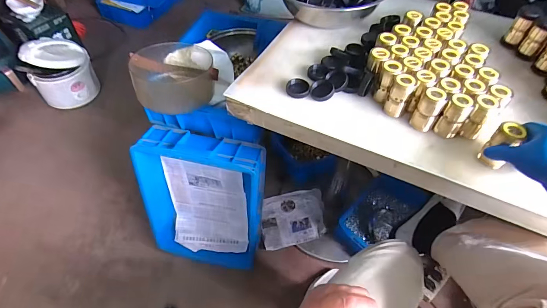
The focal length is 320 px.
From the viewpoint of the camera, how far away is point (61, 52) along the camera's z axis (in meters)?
1.52

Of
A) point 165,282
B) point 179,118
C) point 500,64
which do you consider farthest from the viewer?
point 165,282

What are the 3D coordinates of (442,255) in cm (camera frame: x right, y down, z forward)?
(33.6, 20.2, 64.2)

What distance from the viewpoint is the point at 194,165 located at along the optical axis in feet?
3.34

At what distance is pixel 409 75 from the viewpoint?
56.1 centimetres

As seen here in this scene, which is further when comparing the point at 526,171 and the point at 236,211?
the point at 236,211

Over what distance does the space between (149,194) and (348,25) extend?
2.467ft

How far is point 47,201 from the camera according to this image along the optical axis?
4.447 ft

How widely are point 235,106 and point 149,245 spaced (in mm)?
818

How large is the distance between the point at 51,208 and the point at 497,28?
1649 millimetres

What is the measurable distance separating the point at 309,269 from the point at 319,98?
759 millimetres

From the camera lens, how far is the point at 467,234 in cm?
61.5

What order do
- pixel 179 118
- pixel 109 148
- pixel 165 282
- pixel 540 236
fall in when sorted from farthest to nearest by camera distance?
pixel 109 148
pixel 165 282
pixel 179 118
pixel 540 236

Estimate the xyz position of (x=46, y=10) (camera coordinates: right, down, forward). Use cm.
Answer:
(-117.5, -74.4, 167.4)

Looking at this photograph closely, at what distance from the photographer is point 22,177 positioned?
56.14 inches

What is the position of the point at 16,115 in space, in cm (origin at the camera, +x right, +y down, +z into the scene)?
(-128.2, -19.1, 161.3)

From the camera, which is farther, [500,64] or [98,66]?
[98,66]

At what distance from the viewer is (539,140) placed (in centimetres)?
44.8

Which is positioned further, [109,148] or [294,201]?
[109,148]

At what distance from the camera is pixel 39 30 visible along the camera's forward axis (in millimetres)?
1631

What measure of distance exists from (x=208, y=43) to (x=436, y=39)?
570 mm

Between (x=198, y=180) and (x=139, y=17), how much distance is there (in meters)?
1.53

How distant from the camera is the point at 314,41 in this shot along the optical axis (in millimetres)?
732
